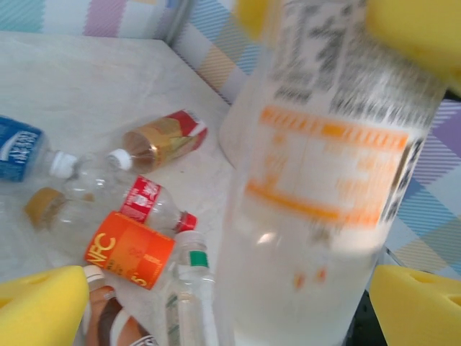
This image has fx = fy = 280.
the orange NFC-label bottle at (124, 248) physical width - 74 mm.
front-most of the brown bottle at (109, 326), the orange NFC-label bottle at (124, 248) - The brown bottle.
